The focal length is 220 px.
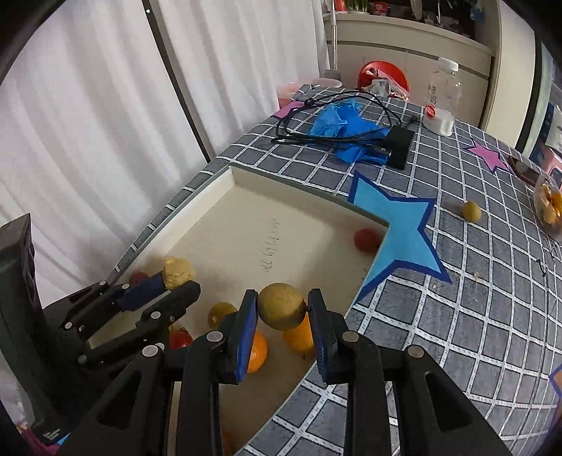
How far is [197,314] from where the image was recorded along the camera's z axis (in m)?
0.188

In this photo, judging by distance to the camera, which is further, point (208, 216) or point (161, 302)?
point (208, 216)

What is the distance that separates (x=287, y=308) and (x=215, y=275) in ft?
0.414

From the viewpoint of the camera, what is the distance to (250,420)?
0.418 feet

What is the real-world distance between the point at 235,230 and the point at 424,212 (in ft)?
0.729

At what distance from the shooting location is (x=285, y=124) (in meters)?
0.354

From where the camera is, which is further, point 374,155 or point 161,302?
point 374,155

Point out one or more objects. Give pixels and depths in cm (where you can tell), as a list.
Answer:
- loose green fruit (471, 211)
- round yellow-green fruit (281, 306): 10.6 cm
- blue bag (346, 131): 28.8 cm
- adapter (397, 141): 23.8 cm
- plastic bottle (443, 98): 24.9 cm

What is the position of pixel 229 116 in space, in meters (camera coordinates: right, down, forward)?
(-0.193, -0.441, 0.668)

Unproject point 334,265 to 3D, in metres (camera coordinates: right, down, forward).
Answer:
(0.048, 0.024, 0.196)

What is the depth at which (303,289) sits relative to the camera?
188mm

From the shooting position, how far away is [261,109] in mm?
785

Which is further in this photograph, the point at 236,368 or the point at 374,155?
the point at 374,155

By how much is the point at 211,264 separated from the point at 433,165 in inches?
13.31

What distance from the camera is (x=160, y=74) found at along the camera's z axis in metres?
0.386

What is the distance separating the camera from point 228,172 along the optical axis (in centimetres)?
27.0

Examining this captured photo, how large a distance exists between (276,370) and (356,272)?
11.1cm

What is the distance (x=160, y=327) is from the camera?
0.362ft
